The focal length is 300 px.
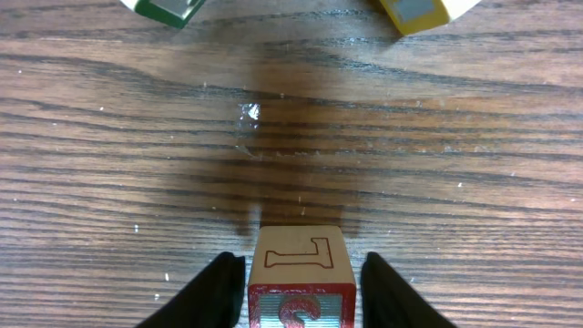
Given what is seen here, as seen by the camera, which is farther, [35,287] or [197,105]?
[35,287]

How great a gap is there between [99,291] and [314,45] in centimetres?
12.3

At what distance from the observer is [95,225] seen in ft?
0.352

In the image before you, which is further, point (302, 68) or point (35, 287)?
point (35, 287)

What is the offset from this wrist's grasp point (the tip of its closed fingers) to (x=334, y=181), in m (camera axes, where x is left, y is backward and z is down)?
(-0.015, -0.006, -0.028)

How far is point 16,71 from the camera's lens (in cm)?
9.1

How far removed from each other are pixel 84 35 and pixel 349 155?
0.293ft

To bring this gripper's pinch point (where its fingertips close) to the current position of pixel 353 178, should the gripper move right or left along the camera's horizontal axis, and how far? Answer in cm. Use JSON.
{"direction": "right", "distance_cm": 2.2}

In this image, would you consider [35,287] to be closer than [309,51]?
No

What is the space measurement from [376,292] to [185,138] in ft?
0.239

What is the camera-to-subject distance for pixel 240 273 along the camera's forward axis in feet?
0.281

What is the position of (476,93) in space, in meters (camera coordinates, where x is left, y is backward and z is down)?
(-0.058, -0.092, -0.022)

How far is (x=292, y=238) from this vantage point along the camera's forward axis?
0.098 m

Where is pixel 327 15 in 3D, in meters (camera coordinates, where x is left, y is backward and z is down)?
(-0.010, -0.086, -0.043)

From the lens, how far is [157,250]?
0.110 m

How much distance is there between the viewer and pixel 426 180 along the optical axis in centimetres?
10.1

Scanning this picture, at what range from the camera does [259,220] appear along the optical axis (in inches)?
4.17

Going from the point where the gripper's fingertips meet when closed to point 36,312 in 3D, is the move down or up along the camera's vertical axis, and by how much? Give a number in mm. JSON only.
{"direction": "down", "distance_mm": 26}

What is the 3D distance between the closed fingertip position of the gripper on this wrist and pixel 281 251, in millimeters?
9

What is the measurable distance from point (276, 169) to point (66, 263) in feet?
0.294

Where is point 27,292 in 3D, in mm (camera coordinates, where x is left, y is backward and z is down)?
(105, -116, 51)

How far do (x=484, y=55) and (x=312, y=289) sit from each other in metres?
0.085

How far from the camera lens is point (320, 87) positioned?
92 millimetres

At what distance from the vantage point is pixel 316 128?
0.314ft

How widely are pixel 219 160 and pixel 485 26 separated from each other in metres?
0.091
